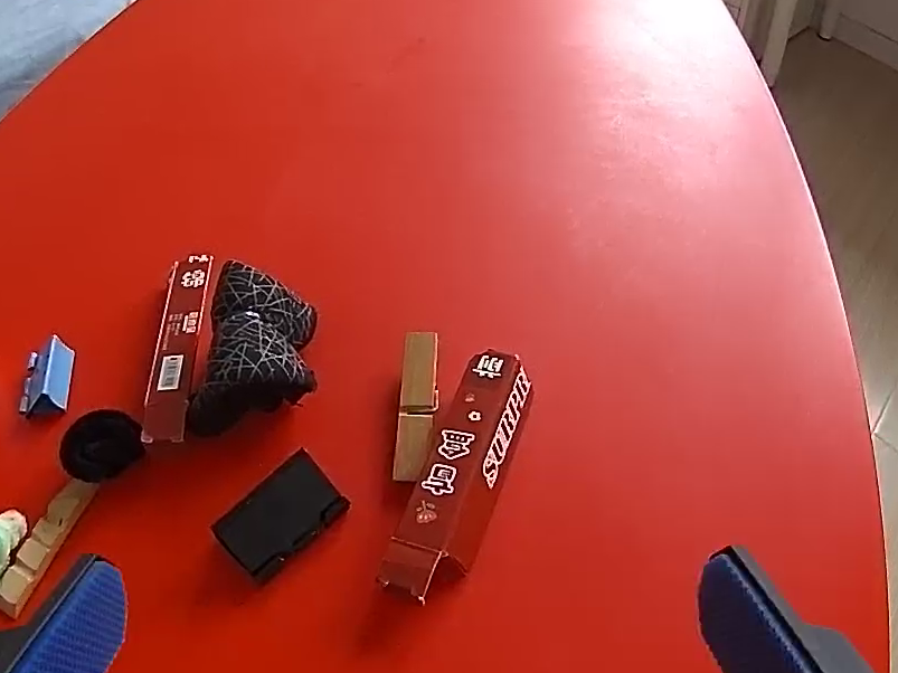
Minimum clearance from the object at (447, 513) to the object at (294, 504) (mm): 22
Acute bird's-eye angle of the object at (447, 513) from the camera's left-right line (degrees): 71
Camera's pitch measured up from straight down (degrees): 40
